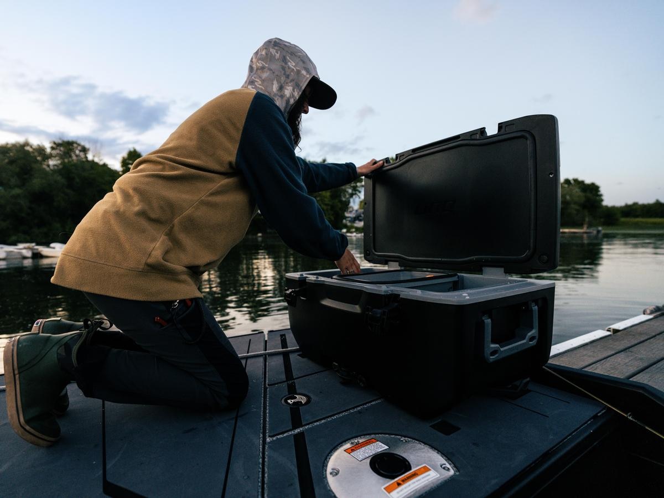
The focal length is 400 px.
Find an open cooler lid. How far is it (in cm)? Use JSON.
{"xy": [470, 201], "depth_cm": 113.6}
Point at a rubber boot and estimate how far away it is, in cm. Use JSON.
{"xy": [57, 331], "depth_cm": 101.3}
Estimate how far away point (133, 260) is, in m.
0.82
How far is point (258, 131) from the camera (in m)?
0.90
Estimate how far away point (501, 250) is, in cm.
109.1
